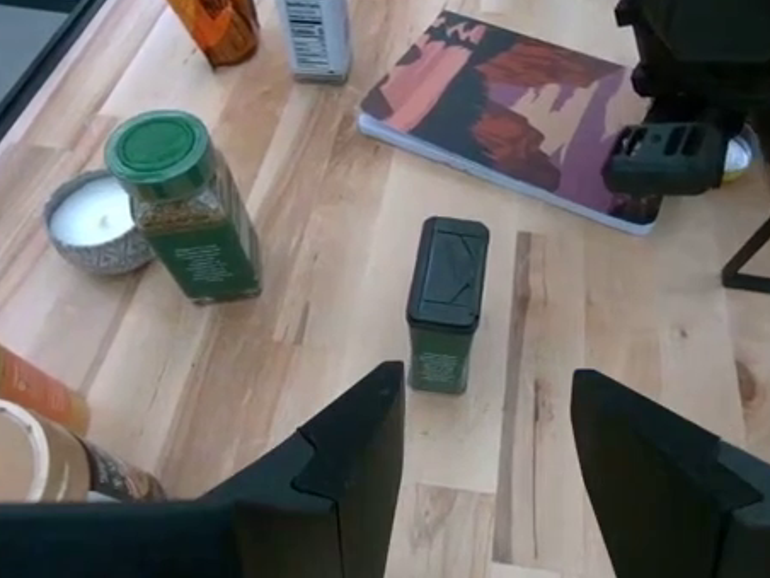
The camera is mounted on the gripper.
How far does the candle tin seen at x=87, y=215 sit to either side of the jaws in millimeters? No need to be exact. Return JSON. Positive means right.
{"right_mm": -217}
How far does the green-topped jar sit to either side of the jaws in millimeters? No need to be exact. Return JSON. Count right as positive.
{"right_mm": -130}
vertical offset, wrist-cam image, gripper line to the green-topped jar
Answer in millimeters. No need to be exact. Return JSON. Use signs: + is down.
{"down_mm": -5}
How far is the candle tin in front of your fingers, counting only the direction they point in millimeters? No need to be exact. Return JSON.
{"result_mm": 217}
